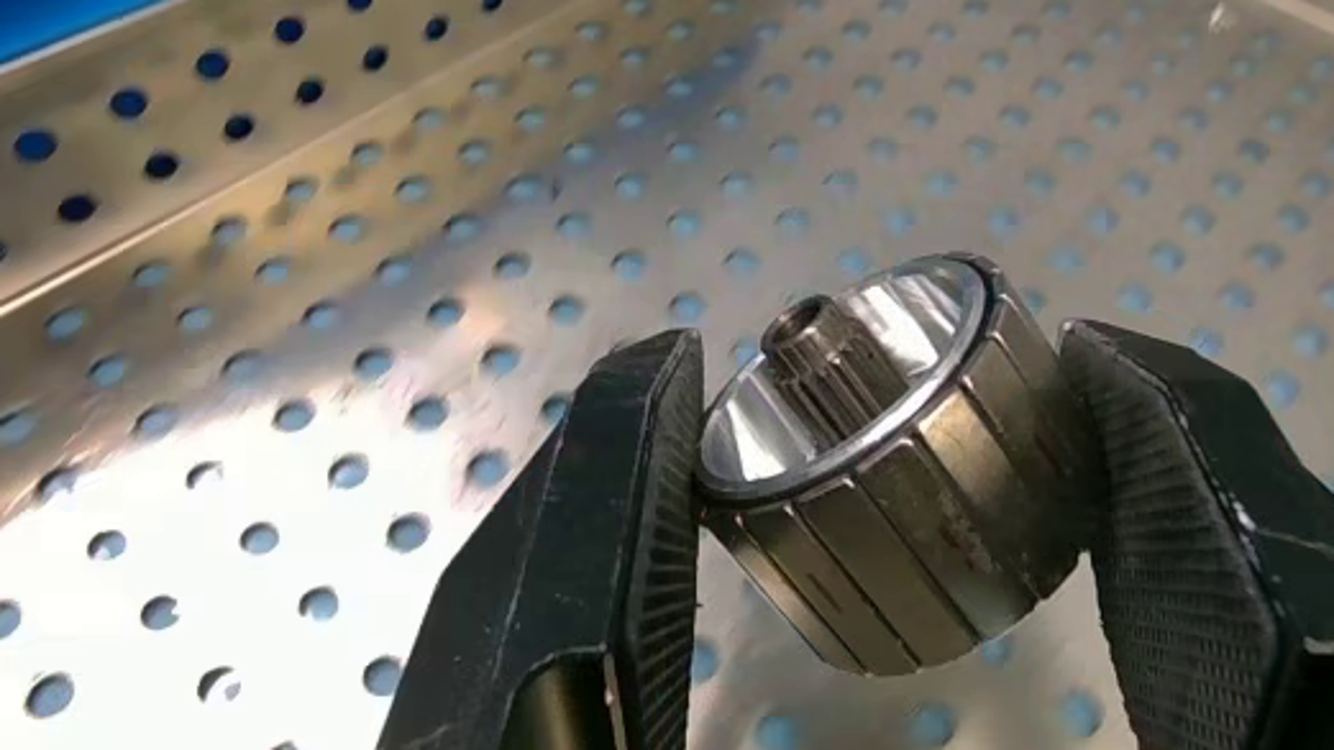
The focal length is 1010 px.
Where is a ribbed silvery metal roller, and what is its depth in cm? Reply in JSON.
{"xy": [900, 477], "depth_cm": 8.4}
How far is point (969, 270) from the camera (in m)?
0.10
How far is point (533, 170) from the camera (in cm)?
19.7
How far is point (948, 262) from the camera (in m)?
0.10
